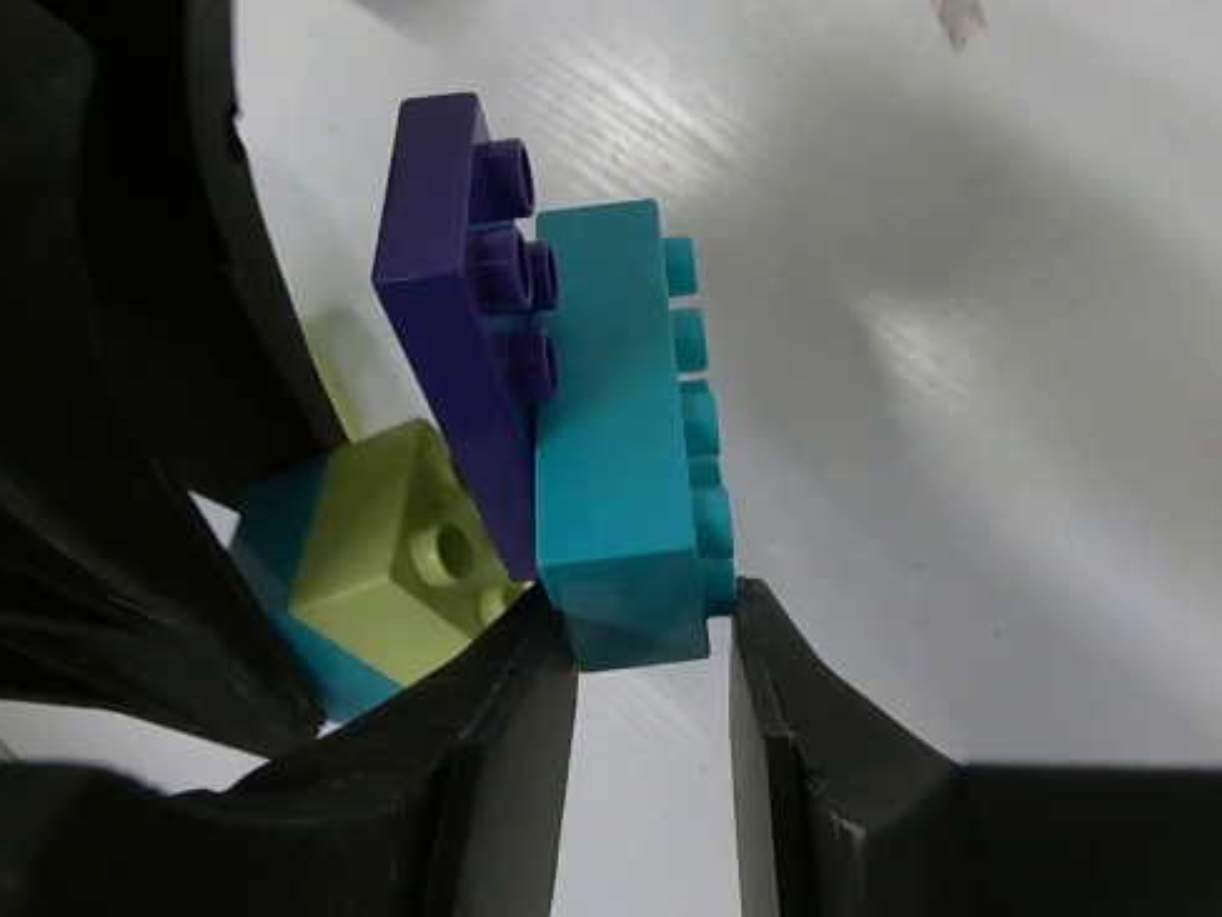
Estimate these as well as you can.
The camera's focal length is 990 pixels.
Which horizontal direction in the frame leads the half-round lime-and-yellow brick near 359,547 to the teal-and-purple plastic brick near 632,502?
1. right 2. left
1
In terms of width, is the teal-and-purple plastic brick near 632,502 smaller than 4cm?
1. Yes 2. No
1
